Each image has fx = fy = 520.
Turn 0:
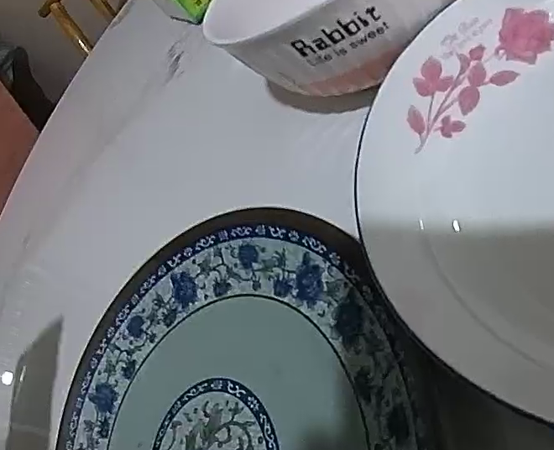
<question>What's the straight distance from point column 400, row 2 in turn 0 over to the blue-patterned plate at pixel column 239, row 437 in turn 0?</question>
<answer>I'd say 155 mm.</answer>
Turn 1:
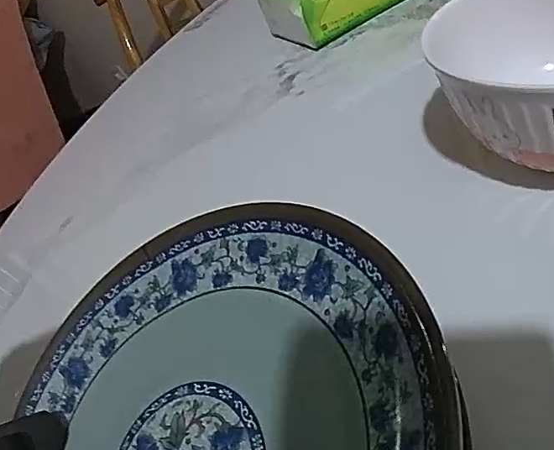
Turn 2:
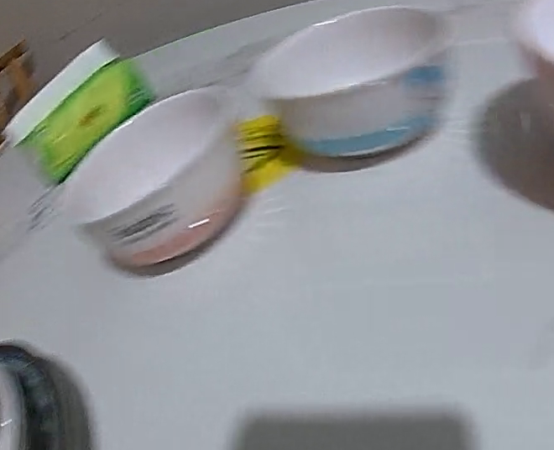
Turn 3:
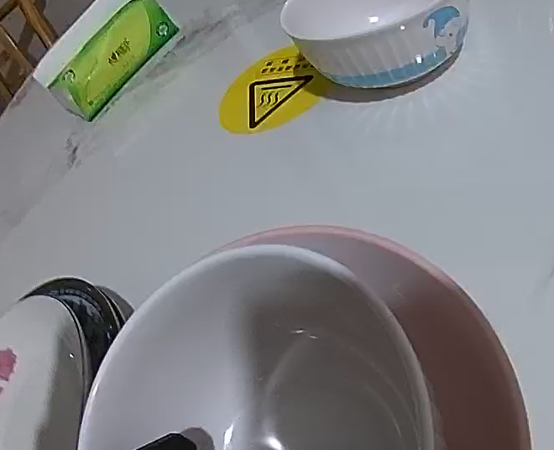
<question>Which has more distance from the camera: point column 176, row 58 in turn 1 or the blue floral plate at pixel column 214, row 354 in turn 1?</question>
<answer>Point column 176, row 58 in turn 1 is the more distant one.</answer>
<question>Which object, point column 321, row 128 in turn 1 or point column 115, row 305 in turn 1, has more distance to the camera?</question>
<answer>Point column 321, row 128 in turn 1 is farther.</answer>
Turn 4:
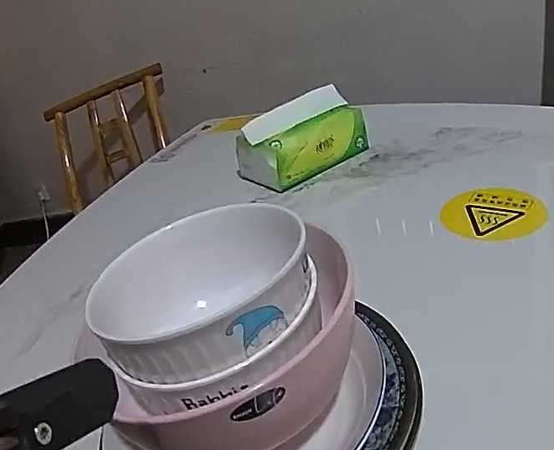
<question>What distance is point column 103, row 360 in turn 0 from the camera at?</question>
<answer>Somewhere near 225 mm.</answer>
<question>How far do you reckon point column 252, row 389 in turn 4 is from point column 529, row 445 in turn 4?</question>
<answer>155 mm</answer>
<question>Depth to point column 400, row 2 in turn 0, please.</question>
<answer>That's 157 mm.</answer>
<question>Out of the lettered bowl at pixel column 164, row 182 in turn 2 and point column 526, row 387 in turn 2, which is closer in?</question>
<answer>The nearer one is point column 526, row 387 in turn 2.</answer>
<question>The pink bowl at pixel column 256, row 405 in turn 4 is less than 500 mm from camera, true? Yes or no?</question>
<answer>Yes.</answer>
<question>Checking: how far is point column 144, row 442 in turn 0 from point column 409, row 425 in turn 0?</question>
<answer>130 mm</answer>
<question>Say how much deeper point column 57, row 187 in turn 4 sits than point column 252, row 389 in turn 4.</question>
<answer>Approximately 2015 mm.</answer>
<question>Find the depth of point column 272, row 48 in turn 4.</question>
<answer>1428 mm from the camera.</answer>
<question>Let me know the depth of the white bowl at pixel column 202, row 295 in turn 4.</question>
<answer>Approximately 288 mm.</answer>
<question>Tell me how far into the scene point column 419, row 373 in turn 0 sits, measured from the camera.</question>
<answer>Point column 419, row 373 in turn 0 sits about 116 mm away.</answer>
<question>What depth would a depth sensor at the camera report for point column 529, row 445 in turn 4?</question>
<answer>It's 229 mm away.</answer>
